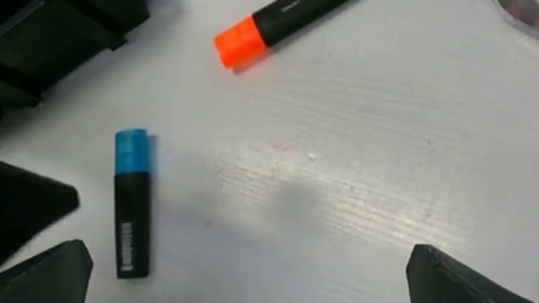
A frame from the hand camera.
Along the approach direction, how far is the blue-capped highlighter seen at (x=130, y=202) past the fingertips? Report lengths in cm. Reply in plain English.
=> Still 15.8 cm.
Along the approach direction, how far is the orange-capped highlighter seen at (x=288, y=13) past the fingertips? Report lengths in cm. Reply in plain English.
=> Still 23.6 cm.
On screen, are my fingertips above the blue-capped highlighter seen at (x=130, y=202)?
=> No.
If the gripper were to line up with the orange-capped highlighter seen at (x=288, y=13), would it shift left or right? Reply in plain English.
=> Hmm, right.
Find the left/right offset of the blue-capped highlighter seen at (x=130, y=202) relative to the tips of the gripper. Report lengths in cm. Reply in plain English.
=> 8.9 cm left, approximately.
